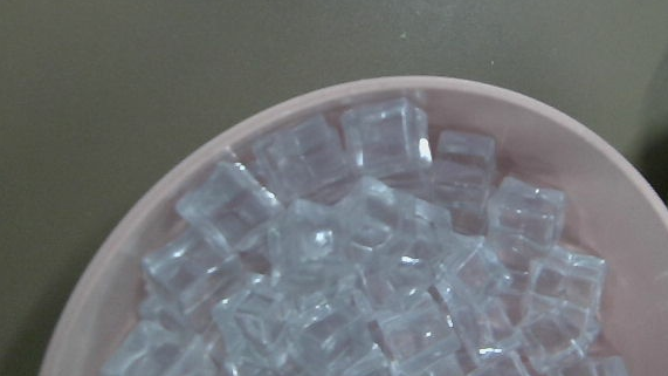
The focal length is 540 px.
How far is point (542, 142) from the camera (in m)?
0.187
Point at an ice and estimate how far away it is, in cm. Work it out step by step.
Pixel: (303, 161)
Opposite edges: (267, 180), (343, 150)
Size in the image = √((343 - 267)² + (180 - 150)²) = 82 px
Actual size ≈ 2.6 cm
Distance = focal length × actual size / size in the image = 540 × 2.6 / 82 = 17.1 cm
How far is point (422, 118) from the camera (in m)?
0.178
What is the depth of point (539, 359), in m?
0.201
